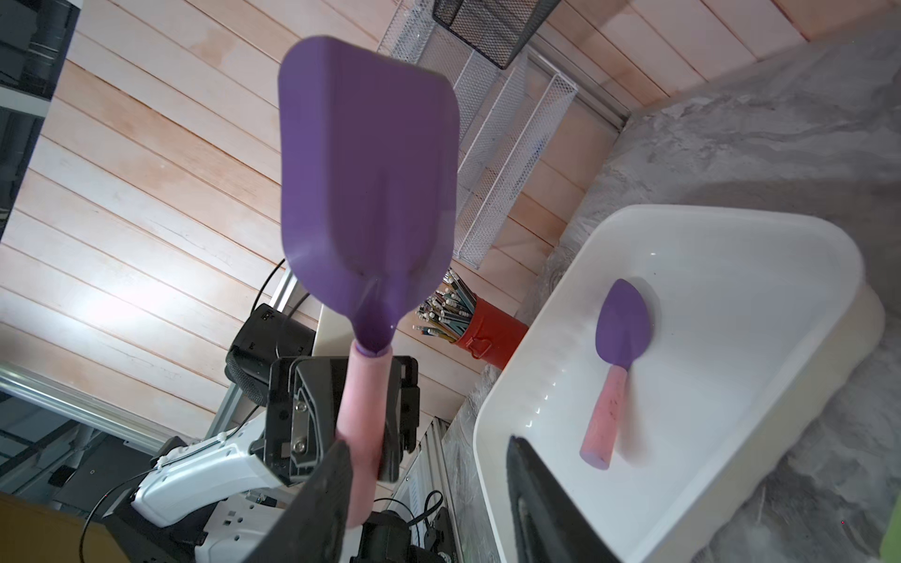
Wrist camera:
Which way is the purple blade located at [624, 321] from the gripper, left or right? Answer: Right.
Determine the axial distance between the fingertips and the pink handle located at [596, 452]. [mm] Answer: Approximately 127mm.
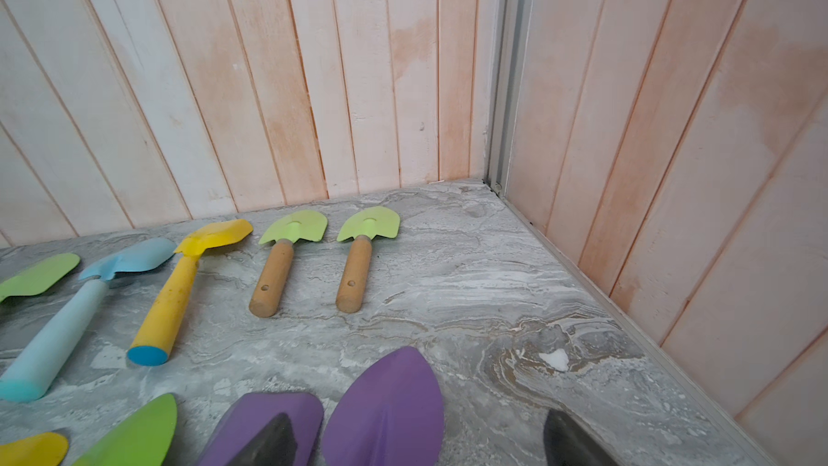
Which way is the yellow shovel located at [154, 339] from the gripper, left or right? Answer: Left.
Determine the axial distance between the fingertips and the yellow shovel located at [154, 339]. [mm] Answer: Approximately 122mm.
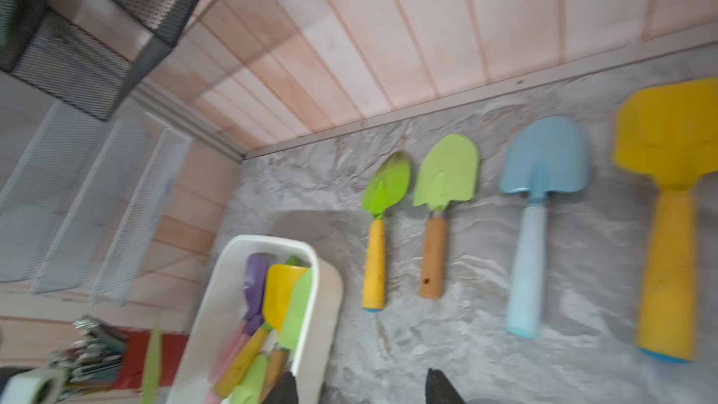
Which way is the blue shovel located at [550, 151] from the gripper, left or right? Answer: Right.
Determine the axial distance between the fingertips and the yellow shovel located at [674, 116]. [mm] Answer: Approximately 153mm.
